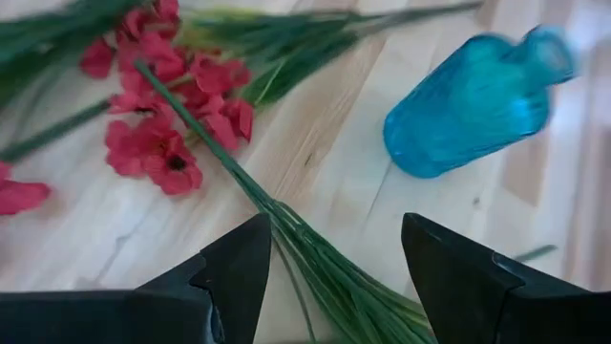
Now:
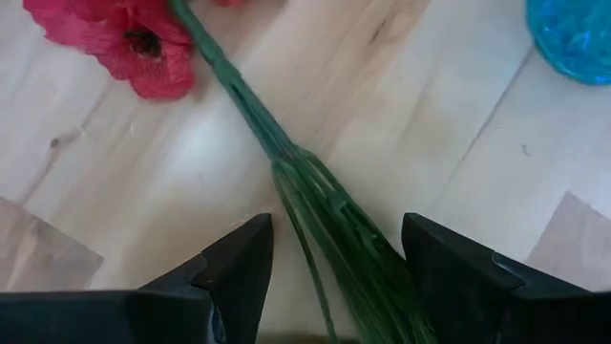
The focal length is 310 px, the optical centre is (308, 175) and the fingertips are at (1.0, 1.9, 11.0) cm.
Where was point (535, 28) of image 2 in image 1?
[390, 151]
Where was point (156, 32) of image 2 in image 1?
[182, 156]
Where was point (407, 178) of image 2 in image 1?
[334, 238]
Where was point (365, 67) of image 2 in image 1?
[303, 179]
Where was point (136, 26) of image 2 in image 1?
[171, 154]
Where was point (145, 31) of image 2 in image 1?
[176, 156]
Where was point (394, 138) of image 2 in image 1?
[324, 216]
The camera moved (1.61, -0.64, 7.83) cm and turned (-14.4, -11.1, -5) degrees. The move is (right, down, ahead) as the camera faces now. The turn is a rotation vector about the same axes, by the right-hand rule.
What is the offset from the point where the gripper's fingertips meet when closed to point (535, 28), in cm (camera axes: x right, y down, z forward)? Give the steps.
In image 1: (390, 151)
Lens distortion: small
Corrected for the turn = (390, 151) rotated by (14.4, 11.1, 5) degrees = (471, 75)
Shift in x = 471 - 535 = -64 px
Pixels from centre = 471 - 308 = 163 px
Depth = (focal length * move right - pixels from centre * move ahead) / shift = (310 * 1.61 - 163 * 7.83) / (-64) = (499.1 - 1276.29) / (-64) = -777.19 / (-64) = 12.1 cm
Right of the camera = (x - centre x) * depth / focal length = (535 - 308) * 12.1 / 310 = 8.9 cm
Down from the camera = (y - centre y) * depth / focal length = (28 - 175) * 12.1 / 310 = -5.7 cm
Offset = (right, down, depth) - fingertips = (8.9, -5.7, 12.1) - (1.0, 1.9, 11.0) = (7.9, -7.6, 1.1) cm
Would closing now pinch that exact spot? no
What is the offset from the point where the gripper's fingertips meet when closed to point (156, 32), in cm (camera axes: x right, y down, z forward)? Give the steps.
In image 1: (182, 156)
Lens distortion: small
Corrected for the turn = (182, 156) rotated by (14.4, 11.1, 5) degrees = (249, 70)
Shift in x = 249 - 156 = 93 px
Pixels from centre = 249 - 308 = -59 px
Depth = (focal length * move right - pixels from centre * move ahead) / shift = (310 * 1.61 - (-59) * 7.83) / 93 = (499.1 - (-461.97)) / 93 = 961.07 / 93 = 10.3 cm
Right of the camera = (x - centre x) * depth / focal length = (156 - 308) * 10.3 / 310 = -5.1 cm
Down from the camera = (y - centre y) * depth / focal length = (32 - 175) * 10.3 / 310 = -4.8 cm
Offset = (right, down, depth) - fingertips = (-5.1, -4.8, 10.3) - (1.0, 1.9, 11.0) = (-6.1, -6.7, -0.7) cm
Would closing now pinch that exact spot? no
